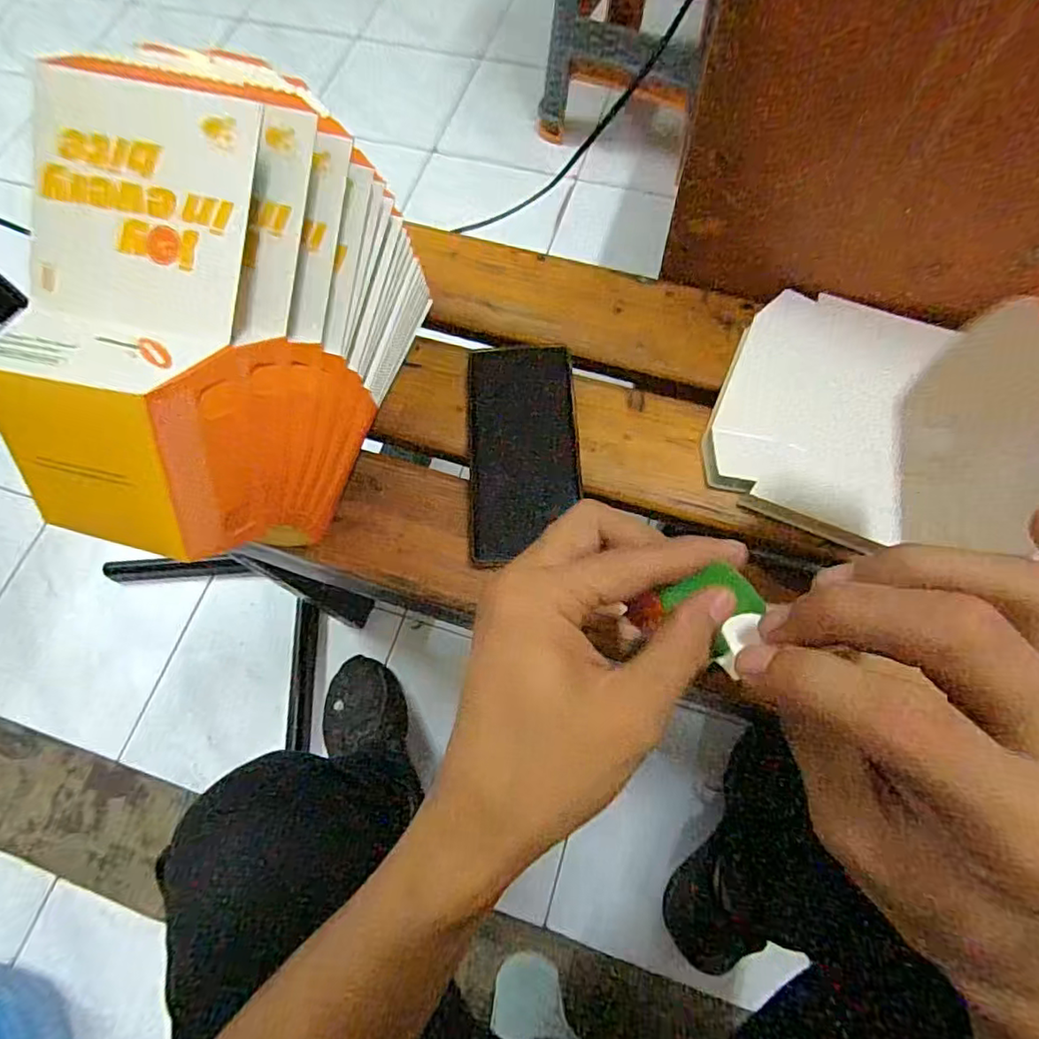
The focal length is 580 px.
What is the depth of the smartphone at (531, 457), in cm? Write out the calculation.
Opposite edges: (506, 347), (508, 562)
Real span parallel to the image plane ≈ 15.2 cm
Span in pixels = √((508 - 506)² + (562 - 347)²) = 215 px
Depth = focal length · real span / span in pixels = 580 · 15.2 / 215 = 41.0 cm
